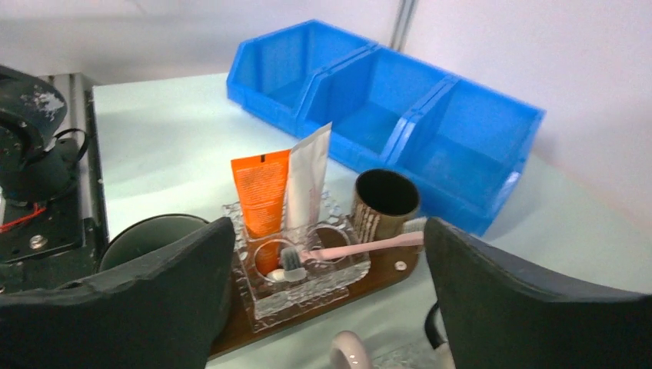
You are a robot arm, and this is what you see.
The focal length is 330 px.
Query: How much distance separates the camera from the point at (98,71), in metres? Tell me briefly.
Result: Looks like 0.617 meters.
Query: Quick one: depth of the dark mug at (151,231), in metres? Tell me briefly.
Result: Estimated at 0.269 meters.
Query: Distance from camera to the point at (543,207): does it exceed 0.3 meters? Reply YES or NO.
Result: YES
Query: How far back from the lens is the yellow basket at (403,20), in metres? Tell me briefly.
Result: No yellow basket in view, so I can't say.
